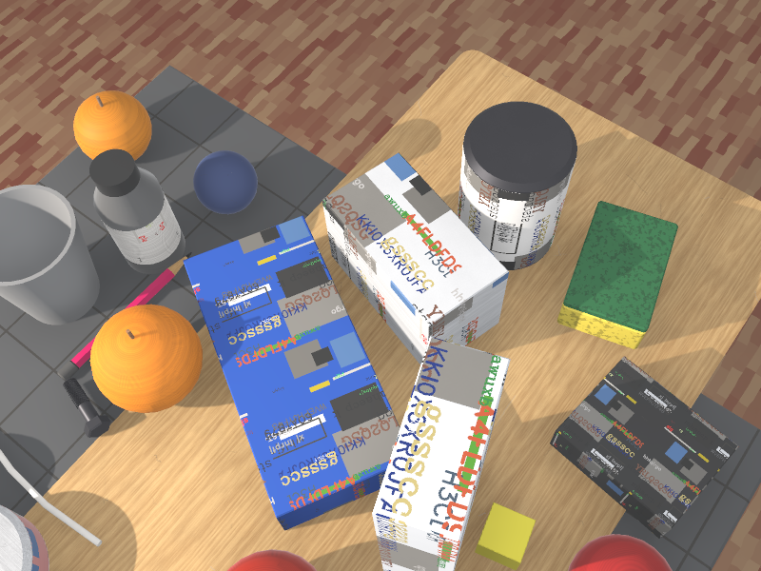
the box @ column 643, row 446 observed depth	0.53 meters
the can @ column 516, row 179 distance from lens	0.53 meters
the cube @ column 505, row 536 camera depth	0.51 meters
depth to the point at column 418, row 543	0.39 meters
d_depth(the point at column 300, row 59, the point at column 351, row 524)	1.22 meters
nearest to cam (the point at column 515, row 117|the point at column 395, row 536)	the point at column 395, row 536
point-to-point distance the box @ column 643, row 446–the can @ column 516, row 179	0.19 meters
